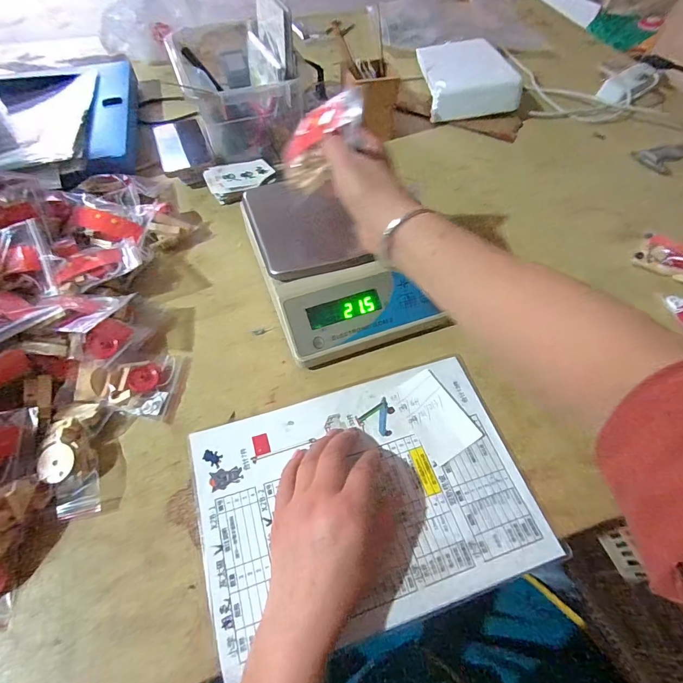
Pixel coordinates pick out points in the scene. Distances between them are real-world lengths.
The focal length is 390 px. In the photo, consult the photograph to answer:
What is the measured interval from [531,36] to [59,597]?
127.0 cm

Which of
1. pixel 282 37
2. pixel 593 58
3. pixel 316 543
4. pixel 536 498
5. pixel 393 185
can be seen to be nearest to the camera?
pixel 316 543

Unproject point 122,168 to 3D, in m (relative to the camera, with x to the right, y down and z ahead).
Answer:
(-0.336, -0.266, 0.595)

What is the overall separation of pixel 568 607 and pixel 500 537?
7.47 inches

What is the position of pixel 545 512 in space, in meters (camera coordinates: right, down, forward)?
(0.193, 0.162, 0.366)

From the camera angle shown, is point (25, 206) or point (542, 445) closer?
point (542, 445)

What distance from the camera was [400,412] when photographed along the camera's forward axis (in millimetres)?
406

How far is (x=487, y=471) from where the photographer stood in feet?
1.240

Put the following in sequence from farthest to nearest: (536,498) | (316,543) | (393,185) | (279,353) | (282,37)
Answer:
(282,37)
(279,353)
(536,498)
(393,185)
(316,543)

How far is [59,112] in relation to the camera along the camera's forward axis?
25.69 inches

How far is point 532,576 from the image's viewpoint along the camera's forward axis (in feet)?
1.533

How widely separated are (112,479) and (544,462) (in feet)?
1.369

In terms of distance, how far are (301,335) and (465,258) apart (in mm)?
188

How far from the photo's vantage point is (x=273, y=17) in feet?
1.876

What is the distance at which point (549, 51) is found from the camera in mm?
871

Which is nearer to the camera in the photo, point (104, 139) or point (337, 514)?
point (337, 514)

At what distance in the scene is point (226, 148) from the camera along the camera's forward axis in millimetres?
598

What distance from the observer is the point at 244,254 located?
0.519 meters

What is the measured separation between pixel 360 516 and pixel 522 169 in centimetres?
63.1

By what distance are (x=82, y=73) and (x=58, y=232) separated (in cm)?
46.8

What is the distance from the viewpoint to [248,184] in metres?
0.572

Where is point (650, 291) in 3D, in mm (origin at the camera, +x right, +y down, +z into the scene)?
(401, -64, 502)

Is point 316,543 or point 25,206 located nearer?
point 316,543
